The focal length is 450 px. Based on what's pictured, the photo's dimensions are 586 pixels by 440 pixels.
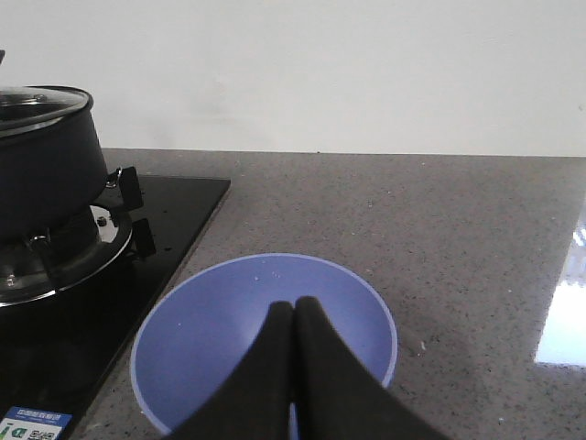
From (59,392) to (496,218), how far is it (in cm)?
43.1

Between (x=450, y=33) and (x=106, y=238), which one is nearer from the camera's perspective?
(x=106, y=238)

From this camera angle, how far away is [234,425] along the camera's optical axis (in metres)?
0.064

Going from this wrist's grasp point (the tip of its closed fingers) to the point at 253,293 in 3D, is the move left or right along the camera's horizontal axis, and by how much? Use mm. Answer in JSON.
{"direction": "left", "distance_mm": 33}

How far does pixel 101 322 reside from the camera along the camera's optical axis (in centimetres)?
37.1

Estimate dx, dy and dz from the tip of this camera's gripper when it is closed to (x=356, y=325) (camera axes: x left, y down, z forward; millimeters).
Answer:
(-38, 43, 174)

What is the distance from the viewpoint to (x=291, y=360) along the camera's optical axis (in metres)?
0.088

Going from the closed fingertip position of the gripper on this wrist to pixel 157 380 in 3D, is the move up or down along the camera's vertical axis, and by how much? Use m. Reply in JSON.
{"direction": "down", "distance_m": 0.066}

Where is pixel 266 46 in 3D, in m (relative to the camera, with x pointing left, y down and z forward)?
(0.039, -0.216, 0.593)

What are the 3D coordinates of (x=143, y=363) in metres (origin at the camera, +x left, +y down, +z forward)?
(0.086, 0.086, 0.254)

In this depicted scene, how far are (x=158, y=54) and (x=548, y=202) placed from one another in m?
0.529

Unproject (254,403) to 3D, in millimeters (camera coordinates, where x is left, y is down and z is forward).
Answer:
(7, 30, 70)

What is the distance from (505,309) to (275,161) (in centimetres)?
36.6

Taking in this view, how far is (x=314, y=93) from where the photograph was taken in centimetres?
61.3

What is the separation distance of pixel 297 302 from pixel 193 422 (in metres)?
0.047

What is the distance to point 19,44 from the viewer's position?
0.659m

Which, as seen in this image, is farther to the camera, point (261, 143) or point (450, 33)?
point (261, 143)

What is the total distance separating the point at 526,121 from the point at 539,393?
0.394 m

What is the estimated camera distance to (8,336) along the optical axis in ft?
1.183

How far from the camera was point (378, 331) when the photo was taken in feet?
0.877

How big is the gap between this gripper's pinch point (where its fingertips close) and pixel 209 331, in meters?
0.208

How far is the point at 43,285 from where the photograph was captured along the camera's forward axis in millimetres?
399

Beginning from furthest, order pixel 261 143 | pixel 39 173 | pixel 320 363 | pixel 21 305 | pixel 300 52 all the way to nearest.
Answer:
pixel 261 143 > pixel 300 52 > pixel 21 305 > pixel 39 173 > pixel 320 363

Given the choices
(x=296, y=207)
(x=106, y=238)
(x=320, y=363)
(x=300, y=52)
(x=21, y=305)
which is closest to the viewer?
(x=320, y=363)

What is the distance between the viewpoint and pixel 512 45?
1.776ft

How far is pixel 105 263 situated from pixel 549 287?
0.401m
